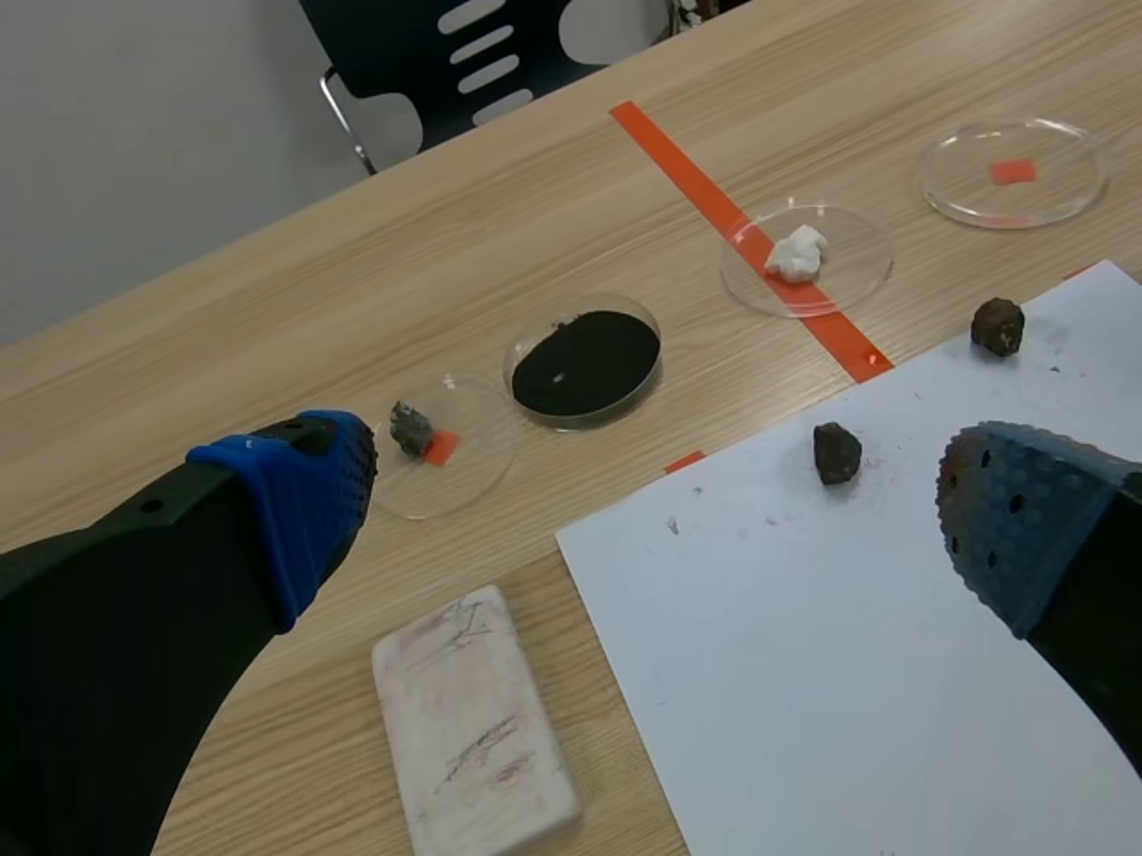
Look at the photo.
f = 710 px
Q: To correct an aim that landed on the dark rock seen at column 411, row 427 when the dark stone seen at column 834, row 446 was the target, which way in the image should it move, right or left?
A: right
Q: To crop away whatever lies beyond the dark rock, on the side opposite the dark stone, which edge of the image would you trim, right or left?
A: left
